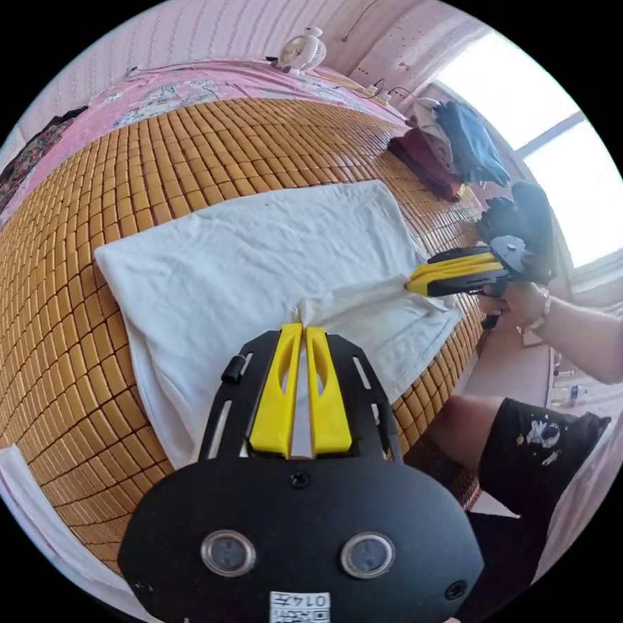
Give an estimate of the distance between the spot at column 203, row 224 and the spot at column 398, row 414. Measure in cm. ~40.9 centimetres
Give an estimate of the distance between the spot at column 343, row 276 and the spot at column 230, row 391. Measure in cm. ~25.0 centimetres
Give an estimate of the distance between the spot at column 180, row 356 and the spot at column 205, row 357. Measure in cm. ~3.1 centimetres
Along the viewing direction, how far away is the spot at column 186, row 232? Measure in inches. ~8.9 inches
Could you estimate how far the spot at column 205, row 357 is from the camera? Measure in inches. ~7.9 inches
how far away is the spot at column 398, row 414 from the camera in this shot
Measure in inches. ~10.6 inches
